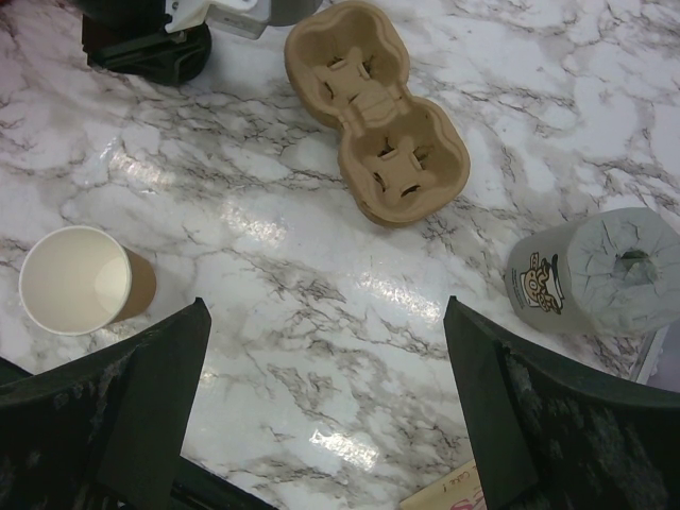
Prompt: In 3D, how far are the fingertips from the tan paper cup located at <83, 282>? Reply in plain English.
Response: Looks like 37.0 centimeters.

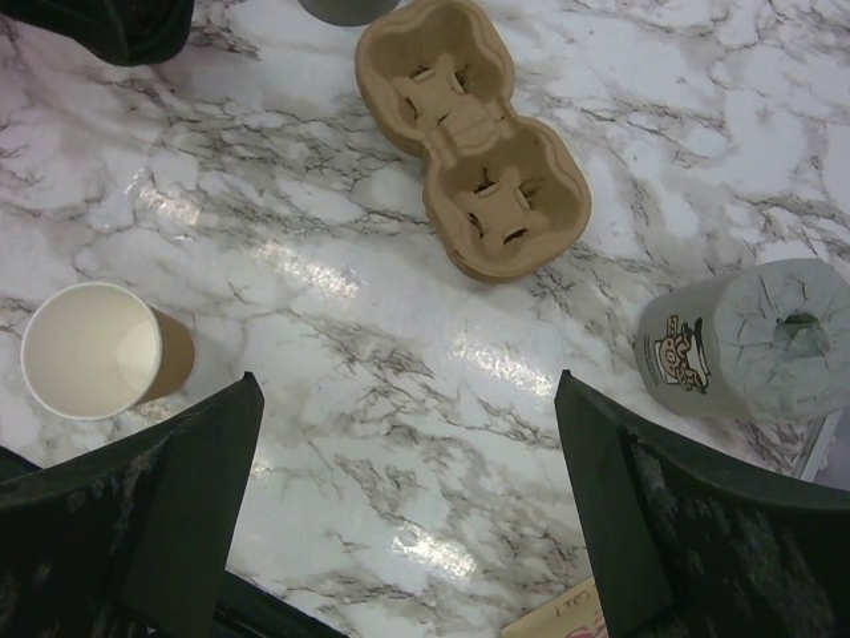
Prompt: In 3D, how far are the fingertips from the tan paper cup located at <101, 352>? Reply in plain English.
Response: Looks like 36.7 centimeters.

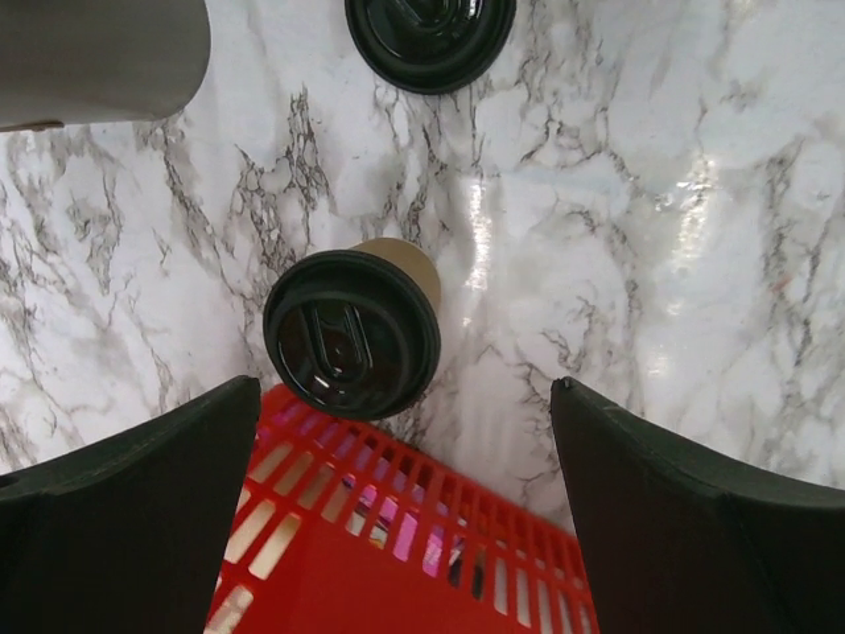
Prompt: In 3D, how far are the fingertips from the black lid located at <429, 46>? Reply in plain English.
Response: Looks like 19.7 centimeters.

